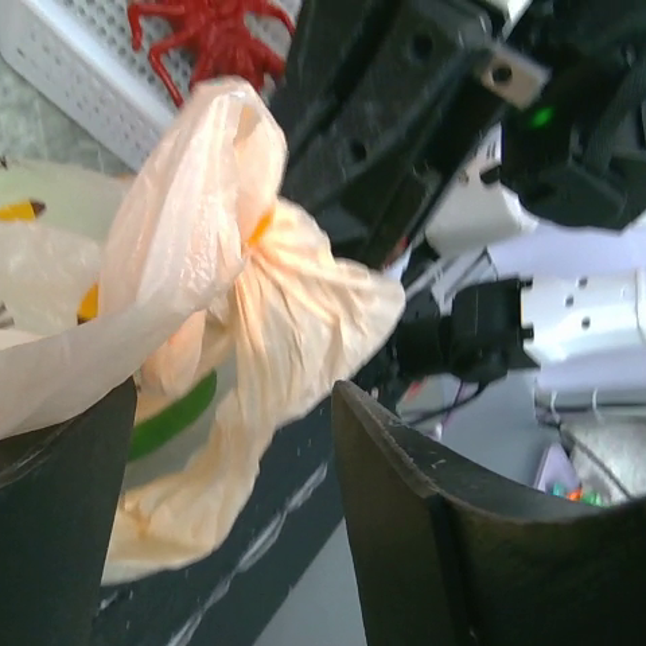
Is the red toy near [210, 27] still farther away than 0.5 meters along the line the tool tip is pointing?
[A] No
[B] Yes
A
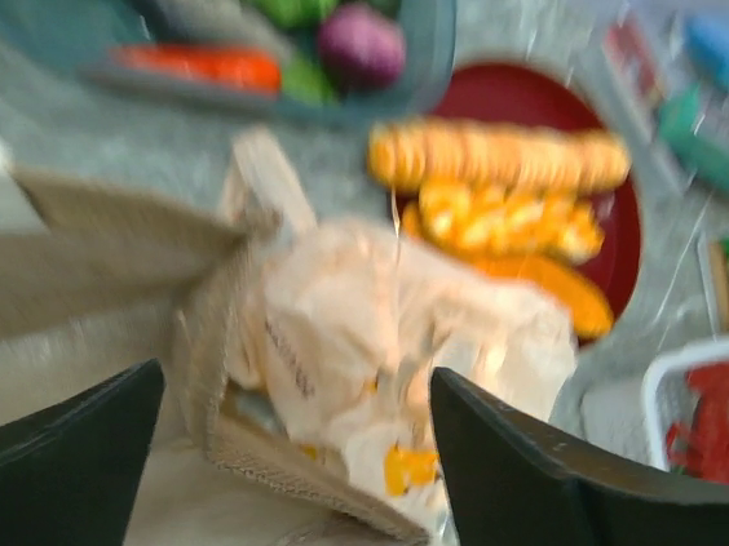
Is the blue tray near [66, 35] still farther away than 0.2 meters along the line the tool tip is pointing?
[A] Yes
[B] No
A
